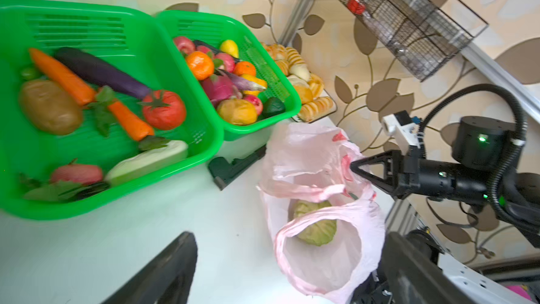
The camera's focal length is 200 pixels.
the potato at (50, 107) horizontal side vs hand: Left
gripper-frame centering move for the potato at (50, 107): Left 36.8 centimetres; down 2.5 centimetres
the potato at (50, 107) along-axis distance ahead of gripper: 23.7 centimetres
